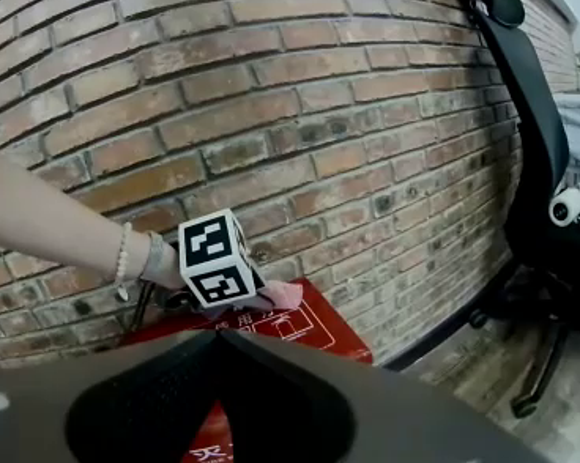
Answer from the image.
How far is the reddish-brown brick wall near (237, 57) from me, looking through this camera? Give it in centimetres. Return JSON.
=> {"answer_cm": 32.8}
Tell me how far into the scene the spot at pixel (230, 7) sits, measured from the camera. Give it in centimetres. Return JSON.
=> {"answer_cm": 29.6}
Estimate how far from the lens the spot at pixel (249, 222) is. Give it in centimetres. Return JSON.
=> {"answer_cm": 41.7}
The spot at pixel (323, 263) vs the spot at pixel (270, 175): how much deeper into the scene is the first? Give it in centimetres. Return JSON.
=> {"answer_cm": 10.3}
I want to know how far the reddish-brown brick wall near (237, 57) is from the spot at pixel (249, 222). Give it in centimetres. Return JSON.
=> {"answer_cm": 28.4}
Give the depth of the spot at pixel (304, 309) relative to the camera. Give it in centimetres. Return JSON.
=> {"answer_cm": 39.2}
